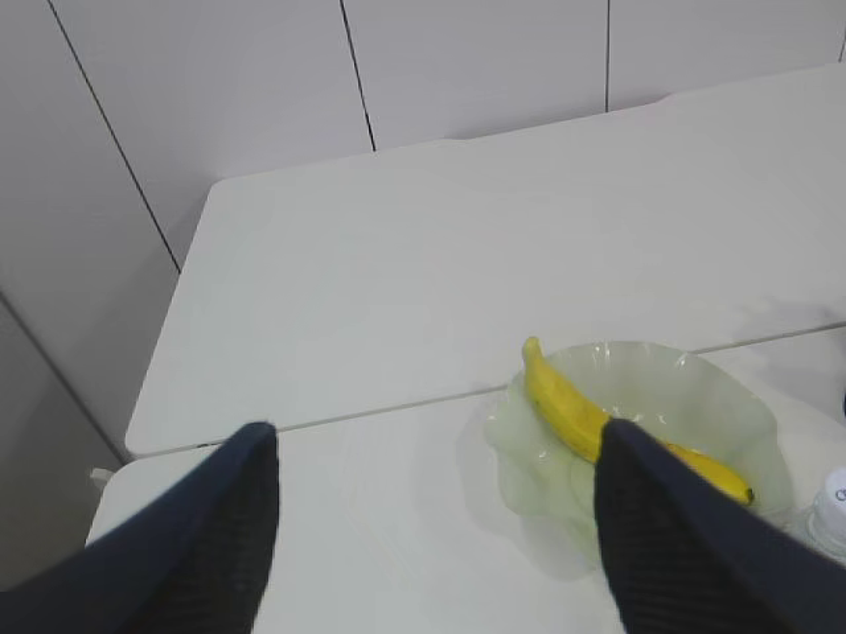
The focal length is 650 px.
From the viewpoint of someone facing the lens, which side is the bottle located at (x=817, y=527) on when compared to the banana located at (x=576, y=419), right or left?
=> Left
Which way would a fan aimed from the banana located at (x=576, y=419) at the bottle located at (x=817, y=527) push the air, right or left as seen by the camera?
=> Right
